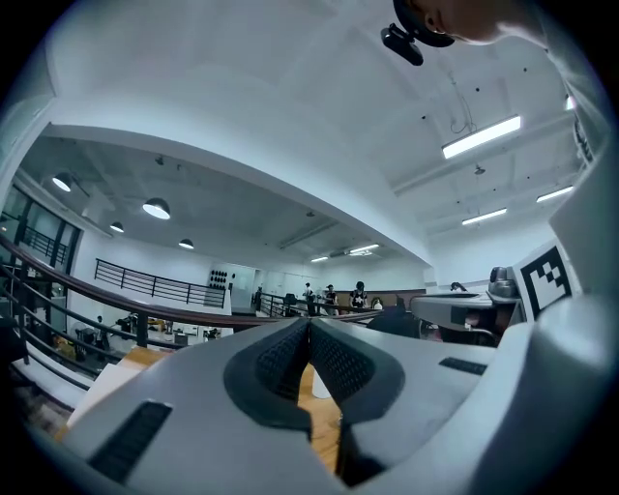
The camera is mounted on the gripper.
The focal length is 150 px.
(1) For my depth test, please say which of the point at column 200, row 157 and the point at column 383, row 207 is the farther object.
Solution: The point at column 383, row 207
(2) For my depth test, please say which of the point at column 371, row 188 and the point at column 361, row 203 is the farther object.
Solution: The point at column 371, row 188
(3) For my depth test, please say which of the point at column 280, row 175 and the point at column 200, row 171 is the farther object.
Solution: The point at column 200, row 171
(4) How far from the camera would you say the point at column 196, row 128 is? [feet]
Solution: 2.8 ft
